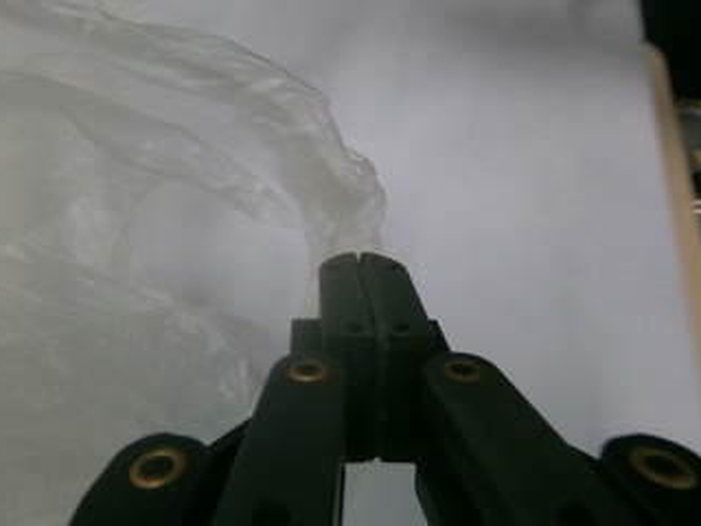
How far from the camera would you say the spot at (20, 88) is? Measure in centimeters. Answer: ~21.7 centimeters
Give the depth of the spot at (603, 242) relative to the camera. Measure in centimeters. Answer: ~19.7 centimeters
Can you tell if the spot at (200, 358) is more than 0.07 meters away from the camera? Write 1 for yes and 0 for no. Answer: 1
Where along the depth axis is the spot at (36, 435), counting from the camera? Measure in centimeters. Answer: ~12.5 centimeters
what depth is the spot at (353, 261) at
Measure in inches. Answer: ~4.3 inches
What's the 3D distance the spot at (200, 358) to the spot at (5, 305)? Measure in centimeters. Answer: ~7.6 centimeters
